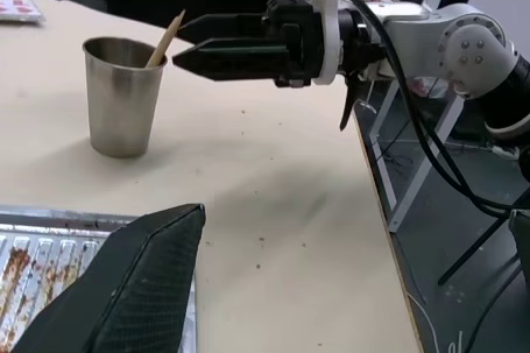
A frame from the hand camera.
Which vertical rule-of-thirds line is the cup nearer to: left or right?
left
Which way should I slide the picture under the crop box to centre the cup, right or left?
right
